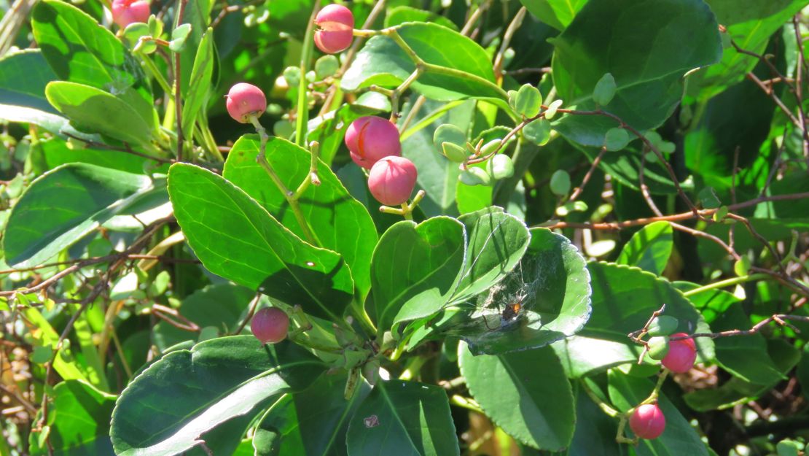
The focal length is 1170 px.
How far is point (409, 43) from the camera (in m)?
0.235
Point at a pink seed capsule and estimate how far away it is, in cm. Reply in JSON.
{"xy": [372, 140], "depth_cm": 20.5}
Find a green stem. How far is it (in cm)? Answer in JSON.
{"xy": [280, 182], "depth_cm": 20.0}
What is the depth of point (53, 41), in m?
0.247
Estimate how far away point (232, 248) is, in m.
0.205
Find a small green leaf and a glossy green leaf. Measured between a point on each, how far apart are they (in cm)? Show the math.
Small green leaf: at (522, 395), depth ≈ 21.2 cm
Glossy green leaf: at (256, 244), depth ≈ 20.5 cm
Gap across the image ≈ 5.5 cm
Depth gap = 21.2 - 20.5 = 0.7 cm
Total distance = √(gap across the image² + depth gap²) = √(5.5² + 0.7²) = 5.5 cm
